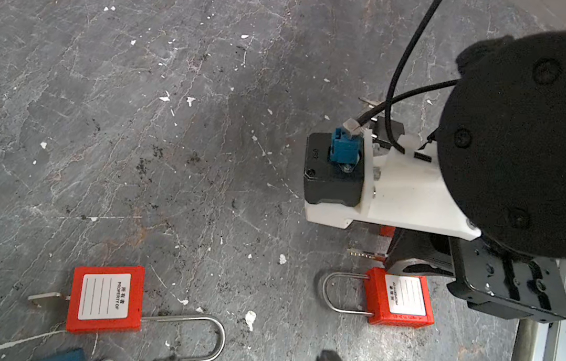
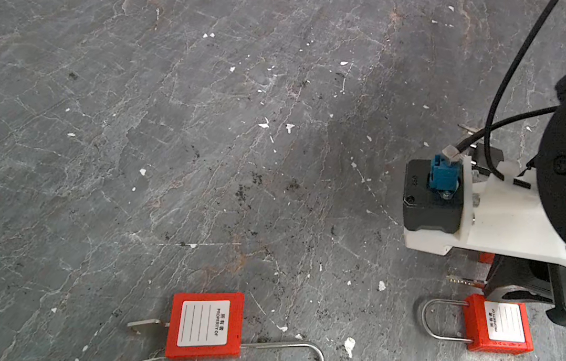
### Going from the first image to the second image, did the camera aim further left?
yes

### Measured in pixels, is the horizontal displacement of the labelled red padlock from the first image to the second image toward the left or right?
right

